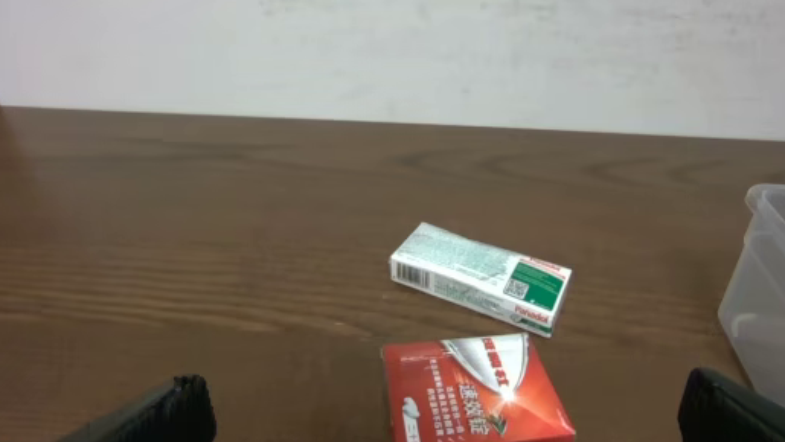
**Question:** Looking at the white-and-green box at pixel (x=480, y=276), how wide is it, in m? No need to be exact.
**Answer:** 0.05 metres

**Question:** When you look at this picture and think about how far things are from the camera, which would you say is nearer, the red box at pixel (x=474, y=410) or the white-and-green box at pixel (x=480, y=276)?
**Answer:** The red box

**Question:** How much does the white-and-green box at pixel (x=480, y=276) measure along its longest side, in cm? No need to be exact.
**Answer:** 12 centimetres

